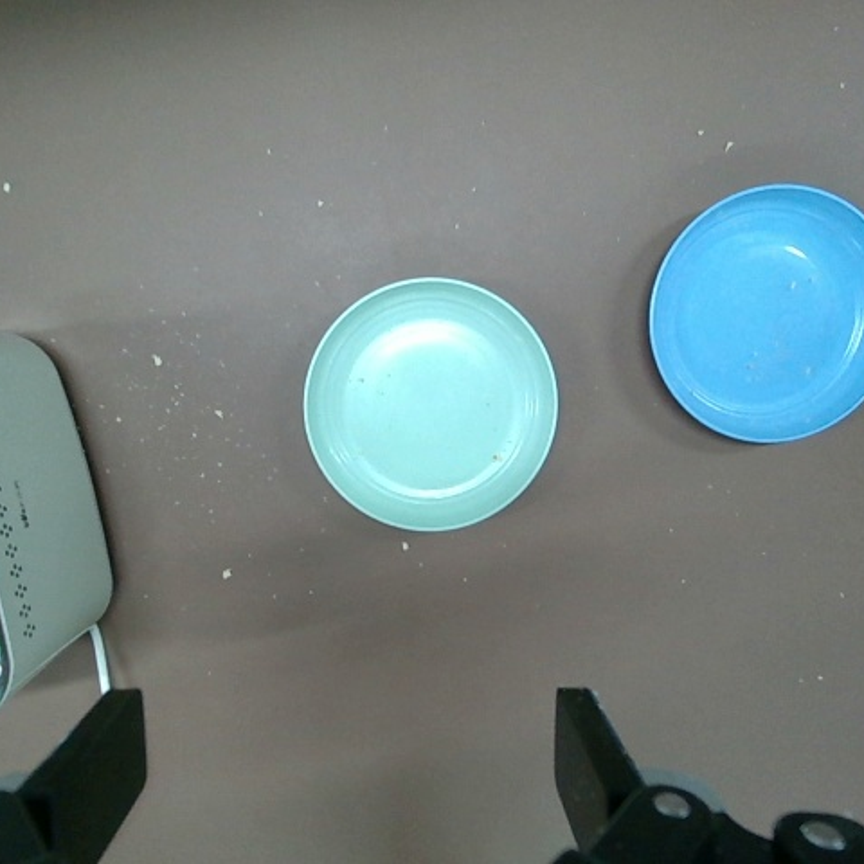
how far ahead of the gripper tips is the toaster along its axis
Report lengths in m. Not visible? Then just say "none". 0.288
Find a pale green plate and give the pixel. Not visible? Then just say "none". (431, 405)
